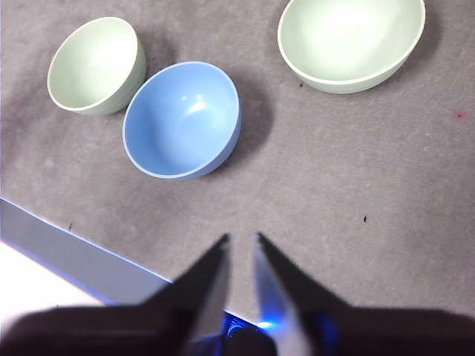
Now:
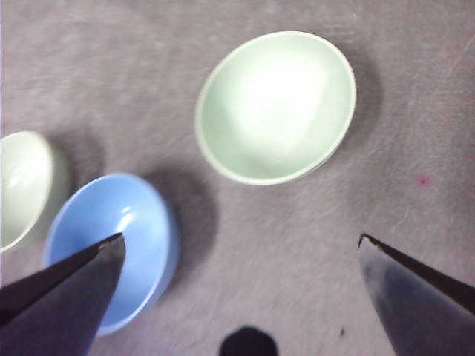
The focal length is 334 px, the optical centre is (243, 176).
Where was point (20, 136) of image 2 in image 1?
[109, 21]
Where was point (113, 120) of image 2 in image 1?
[190, 28]
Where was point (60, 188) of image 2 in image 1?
[137, 72]
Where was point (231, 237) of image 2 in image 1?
[282, 138]
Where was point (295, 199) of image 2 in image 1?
[346, 114]
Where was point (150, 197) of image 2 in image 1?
[220, 90]
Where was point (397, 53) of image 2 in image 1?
[458, 12]
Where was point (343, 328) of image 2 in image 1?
[366, 216]
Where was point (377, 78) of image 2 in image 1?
[438, 29]
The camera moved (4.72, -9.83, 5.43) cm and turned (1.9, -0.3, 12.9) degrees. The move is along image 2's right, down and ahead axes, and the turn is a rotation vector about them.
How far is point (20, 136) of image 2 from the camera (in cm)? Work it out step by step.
Match in image 1: (109, 21)
Lens distortion: small
Corrected for the turn = (109, 21) rotated by (-1.9, 0.3, -12.9) degrees = (83, 67)
Parallax in y = 67 - 136 = -69 px
Pixels from centre = 67 - 176 = -109 px
Depth = (focal length × move down - pixels from centre × move ahead) / parallax = (334 × (-9.83) - (-109) × 5.43) / (-69) = (-3283.22 - (-591.87)) / (-69) = -2691.35 / (-69) = 39.0 cm
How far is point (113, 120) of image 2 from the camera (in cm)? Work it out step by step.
Match in image 1: (190, 28)
Lens distortion: small
Corrected for the turn = (190, 28) rotated by (-1.9, 0.3, -12.9) degrees = (162, 56)
Parallax in y = 56 - 120 = -64 px
Pixels from centre = 56 - 176 = -120 px
Depth = (focal length × move down - pixels from centre × move ahead) / parallax = (334 × (-9.83) - (-120) × 5.43) / (-64) = (-3283.22 - (-651.6)) / (-64) = -2631.62 / (-64) = 41.1 cm
